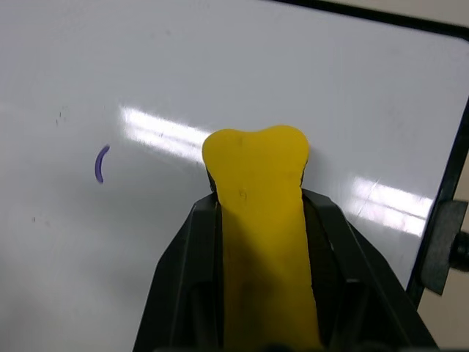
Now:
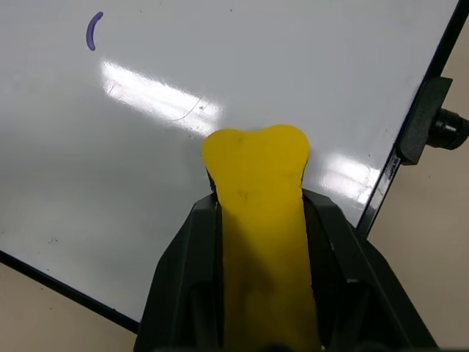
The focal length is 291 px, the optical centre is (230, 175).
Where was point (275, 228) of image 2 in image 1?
moved
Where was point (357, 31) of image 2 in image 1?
[358, 148]
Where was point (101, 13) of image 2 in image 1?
[108, 145]
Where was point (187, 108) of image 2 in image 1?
hidden
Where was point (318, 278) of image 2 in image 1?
on the gripper
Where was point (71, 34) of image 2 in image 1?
[82, 165]
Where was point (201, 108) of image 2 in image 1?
hidden
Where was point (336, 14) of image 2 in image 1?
[334, 132]
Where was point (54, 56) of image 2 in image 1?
[68, 188]
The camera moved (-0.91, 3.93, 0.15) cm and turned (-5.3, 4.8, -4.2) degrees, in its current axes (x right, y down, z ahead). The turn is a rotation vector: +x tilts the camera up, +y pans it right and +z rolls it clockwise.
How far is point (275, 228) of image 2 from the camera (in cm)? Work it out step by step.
In image 1: it moved, so can't triangulate
Depth ~ 8.3 cm
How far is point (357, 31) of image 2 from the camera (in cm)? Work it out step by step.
In image 1: (358, 148)
Lens distortion: small
Corrected for the turn = (358, 148) rotated by (5.3, -4.8, 4.2) degrees = (334, 130)
Parallax in y = 130 - 31 = 99 px
Pixels from centre = 130 - 175 = -45 px
Depth = (focal length * move down - pixels from centre * move ahead) / parallax = (291 * 3.93 - (-45) * 0.15) / 99 = (1143.63 - (-6.75)) / 99 = 1150.38 / 99 = 11.6 cm
